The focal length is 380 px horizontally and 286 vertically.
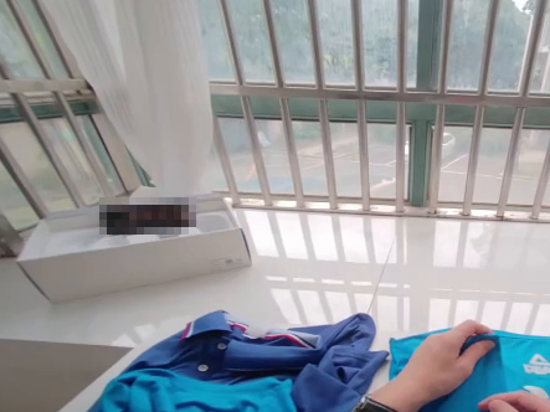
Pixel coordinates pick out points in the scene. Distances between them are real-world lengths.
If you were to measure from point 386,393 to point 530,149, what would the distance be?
35.44 inches

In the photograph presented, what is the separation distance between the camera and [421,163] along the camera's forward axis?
1.07 meters

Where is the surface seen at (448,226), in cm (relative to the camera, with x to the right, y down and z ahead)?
(50.3, 7.1, 108.1)

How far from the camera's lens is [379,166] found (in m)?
2.63

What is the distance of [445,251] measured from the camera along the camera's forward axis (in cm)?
113.7

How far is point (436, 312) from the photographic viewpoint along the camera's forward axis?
1.28 metres

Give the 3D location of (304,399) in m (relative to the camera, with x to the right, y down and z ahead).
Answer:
(0.023, 0.254, 0.373)

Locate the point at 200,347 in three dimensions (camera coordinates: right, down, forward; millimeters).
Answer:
(-90, 232, 518)

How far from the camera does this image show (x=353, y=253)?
130.5cm

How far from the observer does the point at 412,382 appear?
326 millimetres

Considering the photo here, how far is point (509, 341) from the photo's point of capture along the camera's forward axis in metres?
0.43

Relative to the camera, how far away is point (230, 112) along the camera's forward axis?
47.53 inches

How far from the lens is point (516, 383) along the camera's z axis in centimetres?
35.0

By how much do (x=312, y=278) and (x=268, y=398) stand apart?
1094mm

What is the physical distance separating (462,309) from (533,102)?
3.041 ft
